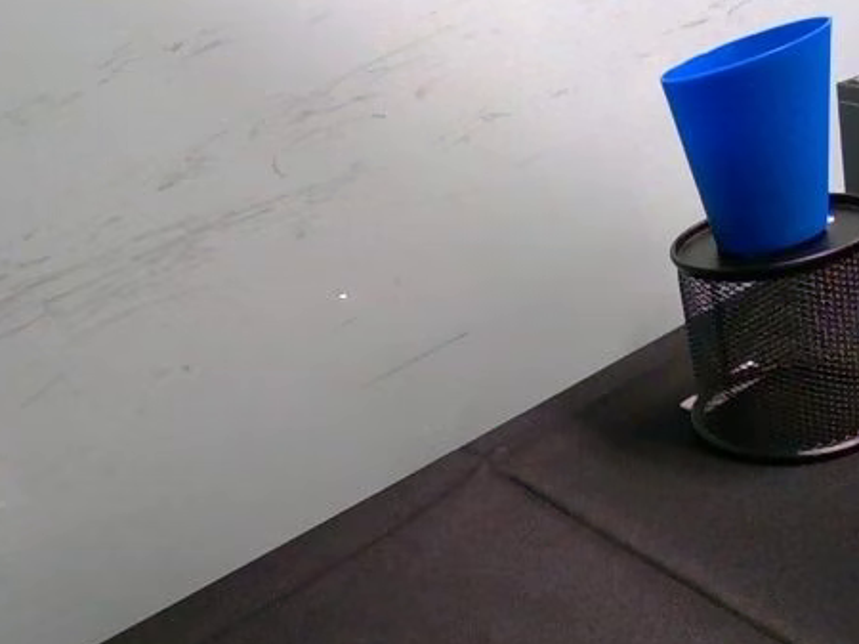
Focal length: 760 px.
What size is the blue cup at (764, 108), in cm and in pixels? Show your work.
Real size ≈ 9.3 cm
Opposite edges: (741, 38), (808, 237)
Size in the image = √((808 − 741)² + (237 − 38)²) = 210 px
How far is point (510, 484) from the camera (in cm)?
41.0
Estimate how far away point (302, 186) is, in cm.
65.1
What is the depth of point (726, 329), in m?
0.339
